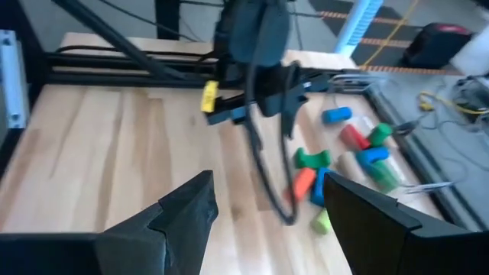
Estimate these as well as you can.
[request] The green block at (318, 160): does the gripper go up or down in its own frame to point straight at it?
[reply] down
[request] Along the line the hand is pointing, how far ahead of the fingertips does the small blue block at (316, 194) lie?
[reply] 261 mm
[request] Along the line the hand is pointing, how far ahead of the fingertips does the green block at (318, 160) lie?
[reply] 329 mm
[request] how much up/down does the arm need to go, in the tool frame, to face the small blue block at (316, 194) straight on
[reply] 177 mm down
